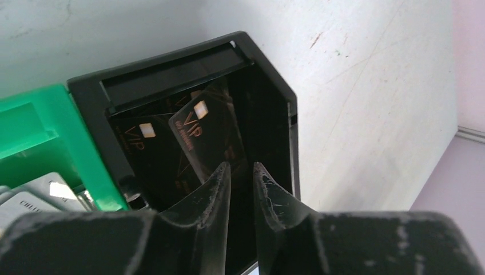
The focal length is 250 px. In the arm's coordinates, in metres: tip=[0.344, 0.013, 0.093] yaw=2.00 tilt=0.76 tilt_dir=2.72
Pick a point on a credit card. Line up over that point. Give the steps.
Credit card: pixel (202, 123)
Going straight down, the gripper lands at: (200, 138)
Offset right in the picture ~ 0.003 m
Offset up in the picture ~ 0.012 m
Picture right, in the arm's axes = (cos(yaw), sin(yaw)) = (cos(2.00), sin(2.00)) = (-0.416, 0.909)
Picture up, in the arm's axes = (-sin(yaw), cos(yaw)) = (-0.909, -0.416)
Move = offset right * picture right + offset up * picture up = 0.003 * (-0.416, 0.909) + 0.012 * (-0.909, -0.416) = (-0.012, -0.002) m
Target = tip + move = (0.344, 0.013) + (-0.012, -0.002) = (0.332, 0.011) m
Length of the move = sqrt((-0.012)**2 + (-0.002)**2) = 0.012 m
Already lined up (within 0.02 m)? 0.012 < 0.02, so yes
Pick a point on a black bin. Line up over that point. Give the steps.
Black bin: pixel (115, 90)
Going straight down, the gripper lands at: (200, 138)
Offset right in the picture ~ -0.054 m
Offset up in the picture ~ 0.046 m
Picture right, in the arm's axes = (cos(yaw), sin(yaw)) = (cos(2.00), sin(2.00)) = (-0.416, 0.909)
Picture up, in the arm's axes = (-sin(yaw), cos(yaw)) = (-0.909, -0.416)
Move = offset right * picture right + offset up * picture up = -0.054 * (-0.416, 0.909) + 0.046 * (-0.909, -0.416) = (-0.019, -0.068) m
Target = tip + move = (0.344, 0.013) + (-0.019, -0.068) = (0.325, -0.055) m
Length of the move = sqrt((-0.019)**2 + (-0.068)**2) = 0.071 m
Already lined up (within 0.02 m)? 0.071 >= 0.02, so no
